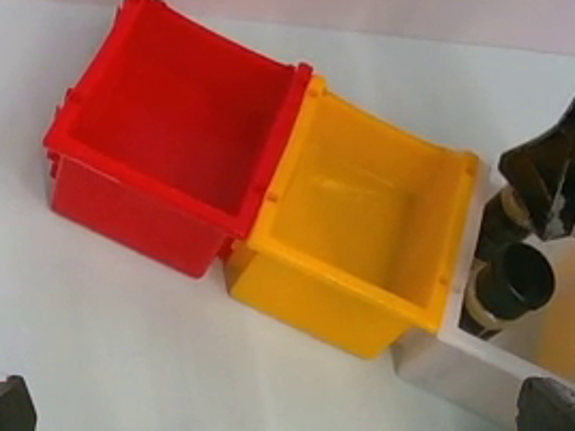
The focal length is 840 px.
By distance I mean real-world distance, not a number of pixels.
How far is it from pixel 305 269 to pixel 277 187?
0.053m

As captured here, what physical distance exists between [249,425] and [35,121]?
0.774 ft

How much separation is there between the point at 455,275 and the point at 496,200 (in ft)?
0.301

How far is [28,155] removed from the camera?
1.722 feet

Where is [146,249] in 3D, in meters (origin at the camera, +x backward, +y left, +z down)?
(-0.509, 0.085, 0.021)

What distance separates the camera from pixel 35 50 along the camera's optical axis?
568 mm

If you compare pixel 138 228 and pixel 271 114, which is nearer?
pixel 138 228

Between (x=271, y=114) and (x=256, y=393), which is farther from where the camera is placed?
(x=271, y=114)

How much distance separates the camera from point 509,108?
2.363 feet

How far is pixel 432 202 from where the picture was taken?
0.571 meters

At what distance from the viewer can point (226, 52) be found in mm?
574

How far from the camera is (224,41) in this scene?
57.4 cm

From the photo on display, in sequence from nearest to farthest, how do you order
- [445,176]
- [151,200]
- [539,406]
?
1. [539,406]
2. [151,200]
3. [445,176]

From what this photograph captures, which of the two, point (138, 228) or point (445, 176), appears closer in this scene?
point (138, 228)

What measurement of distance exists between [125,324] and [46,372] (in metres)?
0.055

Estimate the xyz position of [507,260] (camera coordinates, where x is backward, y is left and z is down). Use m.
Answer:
(-0.479, -0.126, 0.026)

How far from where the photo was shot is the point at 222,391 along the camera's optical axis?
489 millimetres

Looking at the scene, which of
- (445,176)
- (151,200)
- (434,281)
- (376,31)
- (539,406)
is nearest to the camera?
(539,406)

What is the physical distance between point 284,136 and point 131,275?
12.4 centimetres

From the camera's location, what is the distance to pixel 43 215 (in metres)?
0.507

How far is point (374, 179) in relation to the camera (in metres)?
0.612

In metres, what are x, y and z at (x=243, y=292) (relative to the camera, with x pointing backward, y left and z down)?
(-0.516, 0.027, 0.048)

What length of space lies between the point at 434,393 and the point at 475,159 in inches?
6.10
